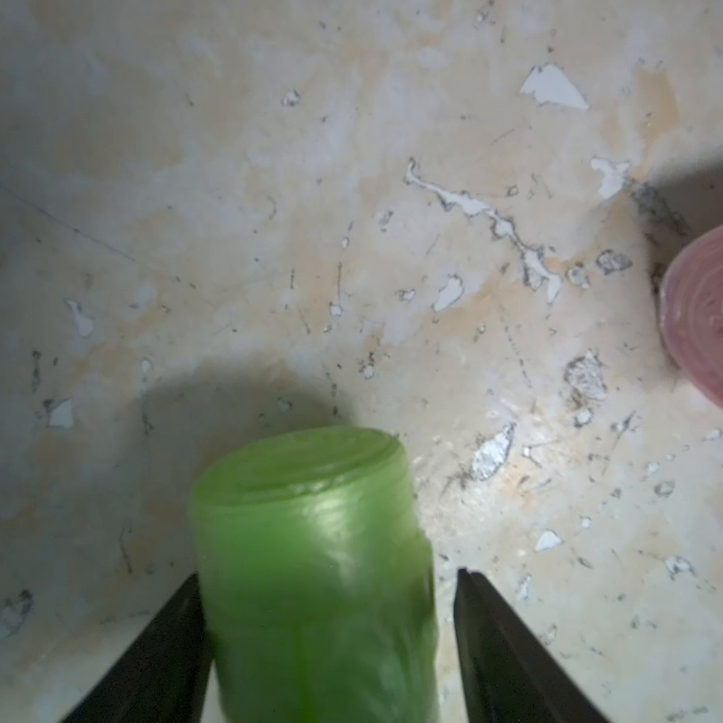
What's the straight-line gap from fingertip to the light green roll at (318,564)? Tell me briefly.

Around 0.029 metres, I'd say.

